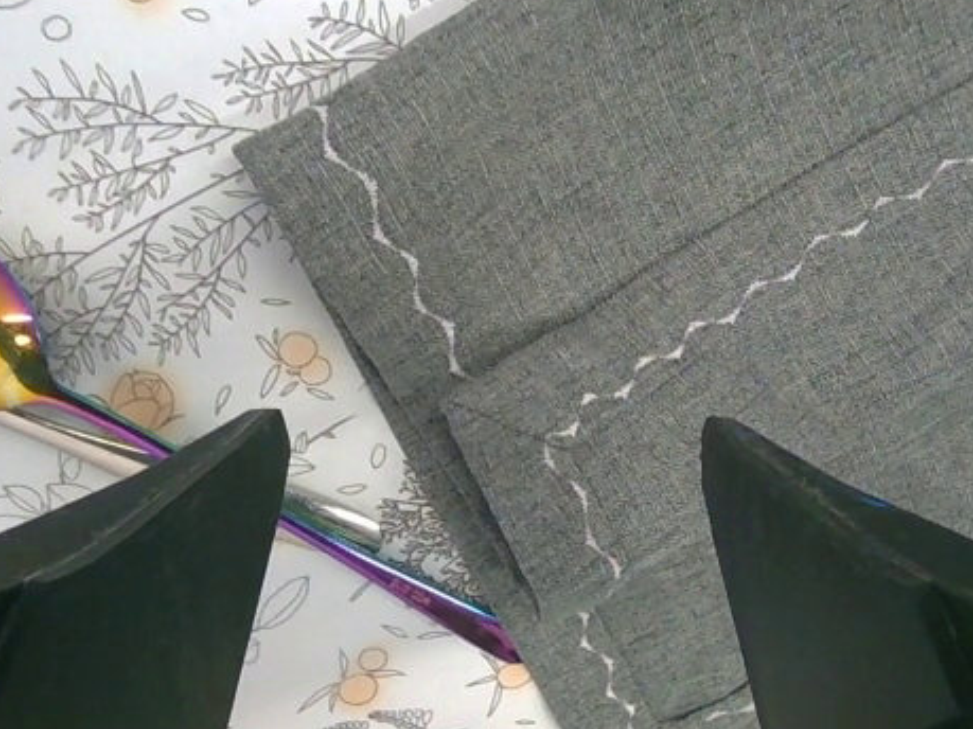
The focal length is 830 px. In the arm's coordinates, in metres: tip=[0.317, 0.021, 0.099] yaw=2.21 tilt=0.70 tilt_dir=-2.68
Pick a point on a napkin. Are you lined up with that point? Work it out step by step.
Napkin: at (808, 155)
Where the gripper would land if lowered vertically: (455, 348)
Offset right in the picture ~ 0.100 m
Offset up in the picture ~ 0.050 m
Picture right, in the arm's axes = (cos(yaw), sin(yaw)) = (cos(2.21), sin(2.21)) = (-0.597, 0.803)
Picture up, in the arm's axes = (-sin(yaw), cos(yaw)) = (-0.803, -0.597)
Move = offset right * picture right + offset up * picture up = 0.100 * (-0.597, 0.803) + 0.050 * (-0.803, -0.597) = (-0.100, 0.050) m
Target = tip + move = (0.317, 0.021) + (-0.100, 0.050) = (0.217, 0.071) m
Distance to move = sqrt((-0.100)**2 + 0.050**2) = 0.112 m
Lined up (within 0.02 m)? 0.112 >= 0.02, so no
